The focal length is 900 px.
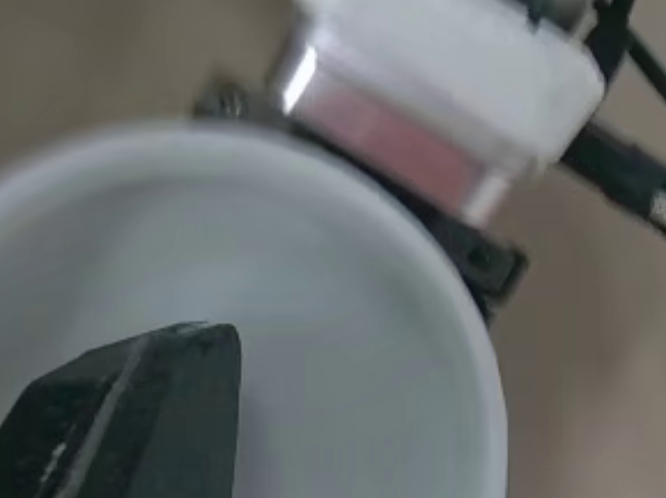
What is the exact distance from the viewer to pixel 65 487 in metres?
0.065

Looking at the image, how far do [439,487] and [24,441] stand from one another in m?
0.050

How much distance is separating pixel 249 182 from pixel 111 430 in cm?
3.5

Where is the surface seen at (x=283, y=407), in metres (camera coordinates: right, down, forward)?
(-0.005, 0.018, 0.105)

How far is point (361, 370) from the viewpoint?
10.6cm

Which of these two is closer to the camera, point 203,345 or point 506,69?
point 203,345

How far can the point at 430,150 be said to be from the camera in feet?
0.449

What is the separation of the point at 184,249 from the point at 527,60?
2.36 inches

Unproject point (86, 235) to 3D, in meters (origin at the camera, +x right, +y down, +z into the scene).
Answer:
(-0.025, -0.001, 0.096)

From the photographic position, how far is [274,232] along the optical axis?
10.0 cm

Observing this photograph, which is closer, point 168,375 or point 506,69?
point 168,375

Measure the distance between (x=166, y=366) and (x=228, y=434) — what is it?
1.5cm

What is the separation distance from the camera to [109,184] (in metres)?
0.094

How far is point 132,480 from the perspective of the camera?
0.220 ft

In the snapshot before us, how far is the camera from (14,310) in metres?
0.096

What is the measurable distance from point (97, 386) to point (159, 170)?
0.090ft

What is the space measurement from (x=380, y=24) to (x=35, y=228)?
59mm

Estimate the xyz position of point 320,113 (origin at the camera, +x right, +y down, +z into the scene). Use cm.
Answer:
(-0.2, -2.0, 13.7)

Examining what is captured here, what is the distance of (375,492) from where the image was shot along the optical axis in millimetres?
104

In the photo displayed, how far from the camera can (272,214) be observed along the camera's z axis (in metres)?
0.099
